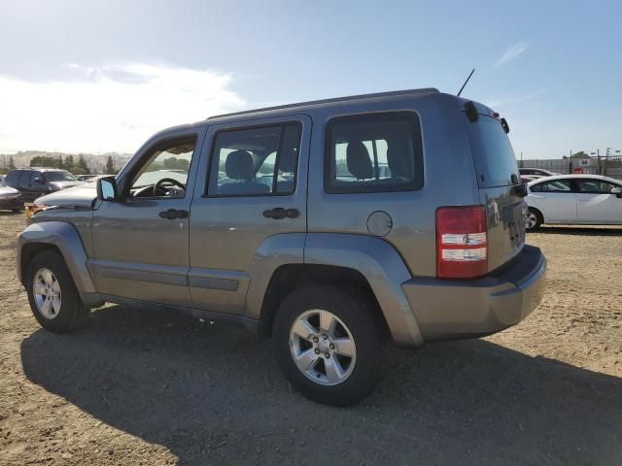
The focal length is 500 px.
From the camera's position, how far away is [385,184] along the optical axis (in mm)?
3086

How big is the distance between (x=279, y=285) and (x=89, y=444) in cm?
152

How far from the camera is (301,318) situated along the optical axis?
3.36 m

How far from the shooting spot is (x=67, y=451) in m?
2.87

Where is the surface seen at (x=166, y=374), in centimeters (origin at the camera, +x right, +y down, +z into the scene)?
(-113, 111, 388)

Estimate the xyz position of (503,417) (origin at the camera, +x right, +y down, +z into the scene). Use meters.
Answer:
(1.23, 1.18, 3.17)

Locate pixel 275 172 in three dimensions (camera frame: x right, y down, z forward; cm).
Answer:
(-25, -43, 353)

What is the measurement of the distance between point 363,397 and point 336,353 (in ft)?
1.07

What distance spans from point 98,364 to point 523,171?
24.2 m

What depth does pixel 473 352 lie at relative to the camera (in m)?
4.26

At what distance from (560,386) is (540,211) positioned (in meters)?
9.47

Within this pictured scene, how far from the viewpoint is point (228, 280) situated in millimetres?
3623

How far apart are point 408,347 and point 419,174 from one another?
107 centimetres

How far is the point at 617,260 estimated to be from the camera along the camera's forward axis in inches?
316

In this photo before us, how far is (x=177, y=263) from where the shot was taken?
3906 mm

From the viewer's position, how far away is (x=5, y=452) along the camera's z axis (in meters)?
2.86

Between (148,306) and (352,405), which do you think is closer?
(352,405)

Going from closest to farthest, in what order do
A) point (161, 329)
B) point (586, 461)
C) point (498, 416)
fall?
point (586, 461) → point (498, 416) → point (161, 329)

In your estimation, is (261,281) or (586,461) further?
(261,281)

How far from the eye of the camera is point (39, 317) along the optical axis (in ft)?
16.1

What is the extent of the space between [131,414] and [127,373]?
0.69m

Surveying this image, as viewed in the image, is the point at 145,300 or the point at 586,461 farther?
the point at 145,300

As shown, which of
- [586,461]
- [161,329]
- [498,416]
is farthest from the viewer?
[161,329]
